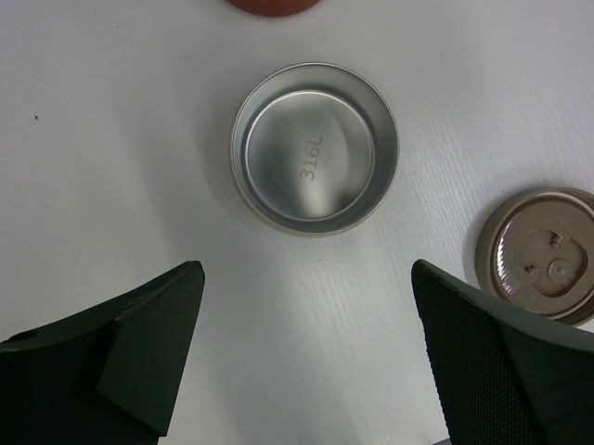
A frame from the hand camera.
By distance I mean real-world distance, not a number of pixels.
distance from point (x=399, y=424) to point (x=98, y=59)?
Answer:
379 millimeters
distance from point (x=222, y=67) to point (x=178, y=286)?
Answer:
204 millimeters
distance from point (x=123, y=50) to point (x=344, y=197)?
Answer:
199 millimeters
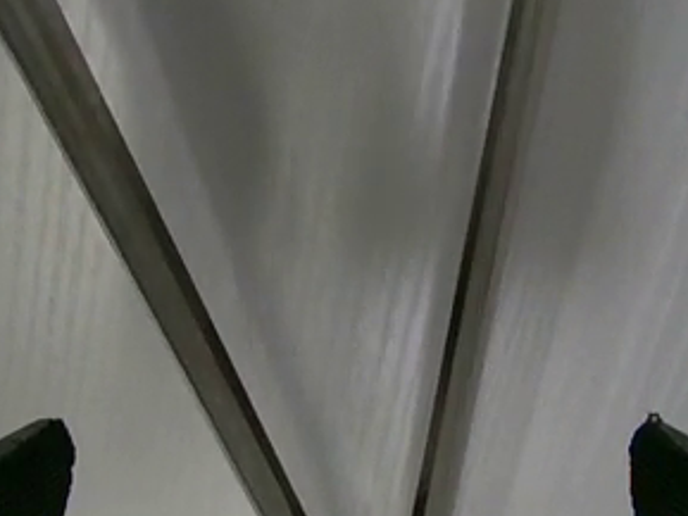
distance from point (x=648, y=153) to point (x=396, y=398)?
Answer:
67 millimeters
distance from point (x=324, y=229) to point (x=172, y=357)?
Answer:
40 millimeters
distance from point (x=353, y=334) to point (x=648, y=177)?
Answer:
62 millimeters
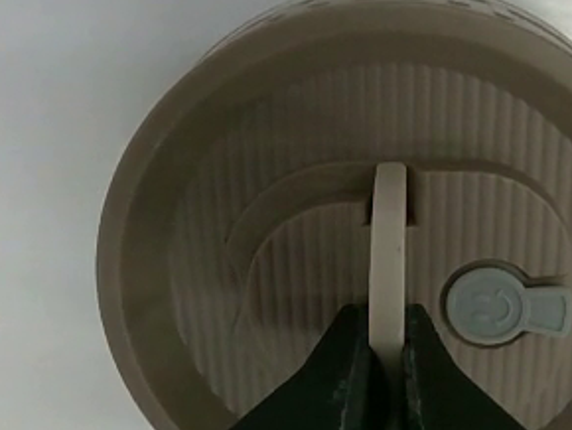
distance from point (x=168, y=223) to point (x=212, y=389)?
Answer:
38 millimeters
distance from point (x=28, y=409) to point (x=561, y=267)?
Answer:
176 millimeters
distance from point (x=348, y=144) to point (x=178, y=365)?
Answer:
57 millimeters
